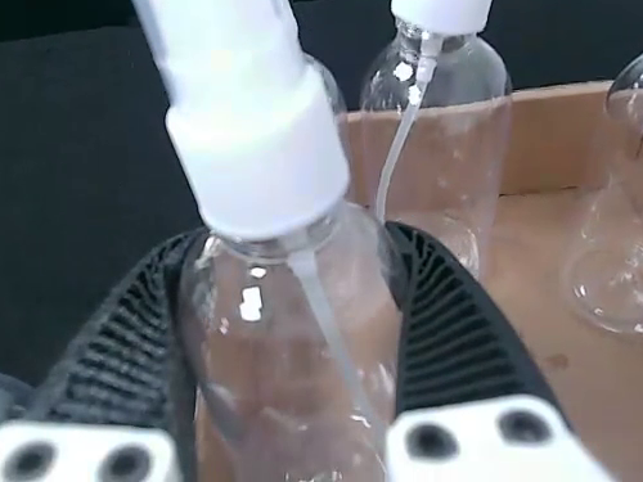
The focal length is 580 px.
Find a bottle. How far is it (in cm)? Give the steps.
Position in the image: (439, 82)
Edges: (372, 70), (506, 70)
Apparent span = 506 - 372 = 134 px
True span ~ 3.6 cm
Depth = focal length * true span / apparent span = 580 * 3.6 / 134 = 15.6 cm
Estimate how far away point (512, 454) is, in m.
0.07
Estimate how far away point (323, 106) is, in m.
0.09
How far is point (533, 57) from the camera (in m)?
0.28
